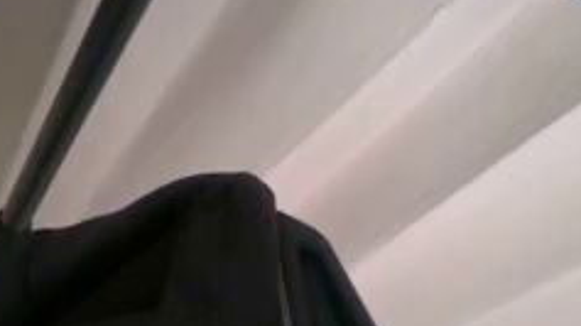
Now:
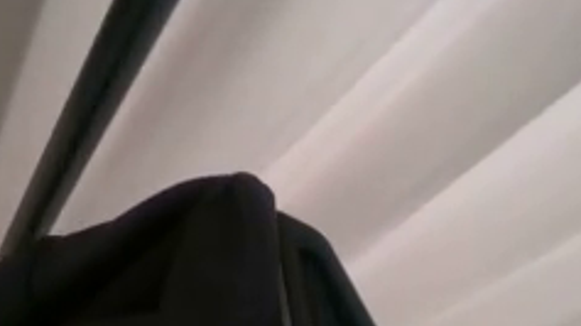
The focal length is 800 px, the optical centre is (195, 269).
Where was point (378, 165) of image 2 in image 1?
[375, 186]
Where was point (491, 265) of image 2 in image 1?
[478, 297]
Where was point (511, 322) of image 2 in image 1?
out of view
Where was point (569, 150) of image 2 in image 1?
[550, 191]
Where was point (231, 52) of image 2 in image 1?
[246, 65]
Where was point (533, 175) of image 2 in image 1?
[517, 211]
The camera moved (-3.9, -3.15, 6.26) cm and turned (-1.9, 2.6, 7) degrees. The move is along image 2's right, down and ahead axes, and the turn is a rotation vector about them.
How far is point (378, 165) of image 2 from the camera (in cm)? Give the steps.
Match in image 1: (375, 186)
Lens distortion: small
With the camera's turn undone = (375, 186) rotated by (1.9, -2.6, -7) degrees = (325, 141)
Disparity in x = 325 - 378 = -53 px
Pixels from centre = 325 - 195 = 130 px
Depth = (focal length * move right - pixels from centre * move ahead) / disparity = (800 * (-3.9) - 130 * 6.26) / (-53) = (-3120 - 813.8) / (-53) = -3933.8 / (-53) = 74.2 cm
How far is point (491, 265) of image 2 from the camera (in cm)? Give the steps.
Match in image 1: (478, 297)
Lens distortion: small
With the camera's turn undone = (478, 297) rotated by (1.9, -2.6, -7) degrees = (438, 238)
Disparity in x = 438 - 491 = -53 px
Pixels from centre = 438 - 195 = 243 px
Depth = (focal length * move right - pixels from centre * move ahead) / disparity = (800 * (-3.9) - 243 * 6.26) / (-53) = (-3120 - 1521.18) / (-53) = -4641.18 / (-53) = 87.6 cm
